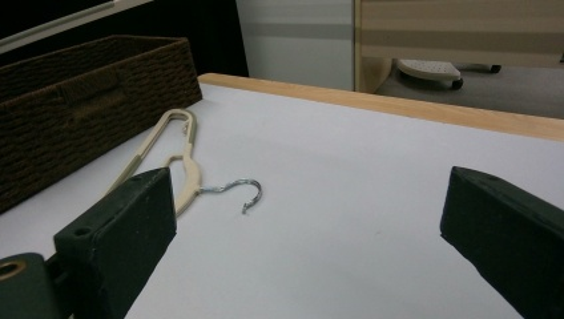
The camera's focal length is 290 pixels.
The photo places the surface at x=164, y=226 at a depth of 8.5 cm.
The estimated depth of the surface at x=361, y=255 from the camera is 25.7 cm.
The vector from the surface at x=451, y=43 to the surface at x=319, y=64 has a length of 63.8 cm.
